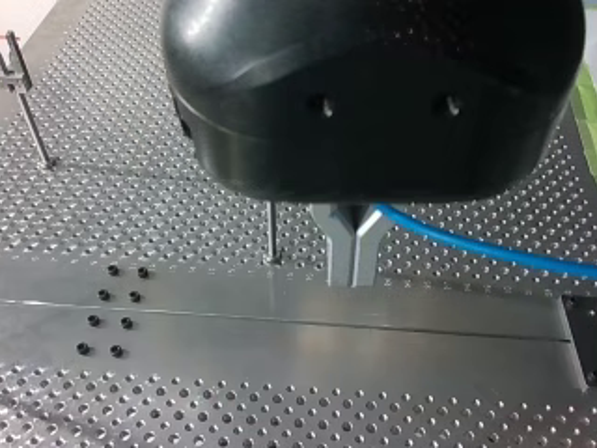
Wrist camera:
the spot at (515, 370) depth from viewpoint	50.7cm.
the spot at (222, 378) distance from lens	49.6cm.
range to the spot at (228, 318)	54.0cm.
the spot at (394, 258) range from camera	59.5cm.
the spot at (465, 378) range from camera	50.0cm.
the spot at (301, 357) distance to camera	51.2cm.
the spot at (291, 383) depth estimate	49.3cm.
